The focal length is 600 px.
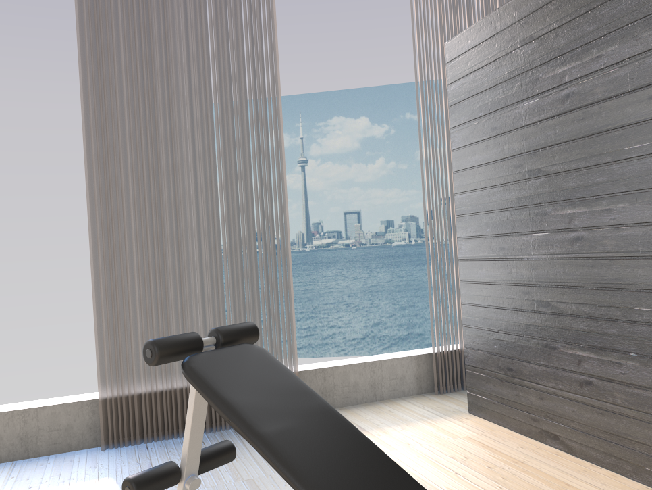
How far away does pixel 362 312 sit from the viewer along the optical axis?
1295 inches

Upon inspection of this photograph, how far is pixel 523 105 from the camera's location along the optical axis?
9.35 ft

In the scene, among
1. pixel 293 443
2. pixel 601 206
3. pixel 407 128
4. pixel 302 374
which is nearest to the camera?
pixel 293 443

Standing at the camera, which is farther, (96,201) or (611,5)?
(96,201)

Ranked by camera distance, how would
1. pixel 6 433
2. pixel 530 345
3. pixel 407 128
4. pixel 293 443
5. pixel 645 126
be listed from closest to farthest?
pixel 293 443 < pixel 645 126 < pixel 530 345 < pixel 6 433 < pixel 407 128

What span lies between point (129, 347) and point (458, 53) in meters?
2.43

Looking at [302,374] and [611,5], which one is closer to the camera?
[611,5]

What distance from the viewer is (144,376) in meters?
3.29

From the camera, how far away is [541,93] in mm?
2735

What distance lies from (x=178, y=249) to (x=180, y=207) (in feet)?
0.77

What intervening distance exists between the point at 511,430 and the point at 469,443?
0.30 m

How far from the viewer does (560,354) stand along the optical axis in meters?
2.70

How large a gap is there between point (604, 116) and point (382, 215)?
30381 millimetres

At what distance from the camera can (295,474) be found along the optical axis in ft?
5.04

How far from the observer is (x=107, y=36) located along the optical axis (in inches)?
129

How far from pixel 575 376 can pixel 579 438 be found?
0.89ft

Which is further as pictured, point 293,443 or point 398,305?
point 398,305

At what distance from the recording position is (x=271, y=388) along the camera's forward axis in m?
1.84

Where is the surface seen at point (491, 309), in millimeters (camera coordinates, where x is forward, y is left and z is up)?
(3176, -882, -345)

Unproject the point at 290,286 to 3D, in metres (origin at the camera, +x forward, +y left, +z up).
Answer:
(3.57, 0.21, -0.25)

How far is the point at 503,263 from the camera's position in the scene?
3.06m

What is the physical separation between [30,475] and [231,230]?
5.20 feet

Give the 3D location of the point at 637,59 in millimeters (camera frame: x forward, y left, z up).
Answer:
(2232, -1168, 693)
